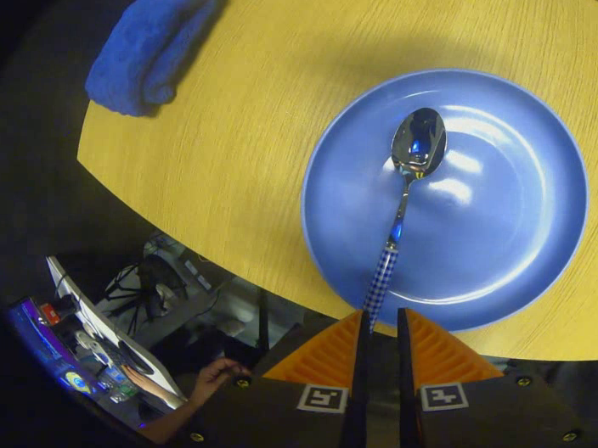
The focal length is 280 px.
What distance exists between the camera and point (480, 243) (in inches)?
6.77

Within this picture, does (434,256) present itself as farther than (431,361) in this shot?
Yes

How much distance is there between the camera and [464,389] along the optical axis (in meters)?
0.06

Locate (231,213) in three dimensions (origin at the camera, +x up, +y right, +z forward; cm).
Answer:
(1.0, -6.2, 24.9)

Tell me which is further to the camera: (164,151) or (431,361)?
(164,151)

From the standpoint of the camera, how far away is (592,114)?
110 mm

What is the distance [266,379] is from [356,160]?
159 millimetres

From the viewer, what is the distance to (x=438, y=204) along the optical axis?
6.98 inches

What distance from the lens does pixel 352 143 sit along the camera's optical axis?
6.94 inches

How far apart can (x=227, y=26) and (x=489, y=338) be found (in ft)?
1.44

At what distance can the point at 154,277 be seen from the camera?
121.1 centimetres

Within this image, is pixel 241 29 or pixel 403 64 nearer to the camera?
pixel 403 64

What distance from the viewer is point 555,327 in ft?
0.54

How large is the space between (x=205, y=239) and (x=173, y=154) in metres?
0.10

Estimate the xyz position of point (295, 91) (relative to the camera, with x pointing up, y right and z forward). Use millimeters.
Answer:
(120, -10, 202)

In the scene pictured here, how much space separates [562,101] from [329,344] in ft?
0.83

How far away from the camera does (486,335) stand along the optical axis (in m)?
0.19

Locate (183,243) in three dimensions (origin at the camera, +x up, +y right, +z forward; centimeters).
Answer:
(-2.5, -12.6, 28.2)

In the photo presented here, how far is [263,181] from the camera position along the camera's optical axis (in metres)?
0.23

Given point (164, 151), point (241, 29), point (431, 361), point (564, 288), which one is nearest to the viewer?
point (431, 361)

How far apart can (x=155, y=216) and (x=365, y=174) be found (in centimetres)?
24.3

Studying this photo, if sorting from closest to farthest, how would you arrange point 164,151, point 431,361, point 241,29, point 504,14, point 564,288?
1. point 431,361
2. point 504,14
3. point 564,288
4. point 241,29
5. point 164,151

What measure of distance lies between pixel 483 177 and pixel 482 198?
0.057ft
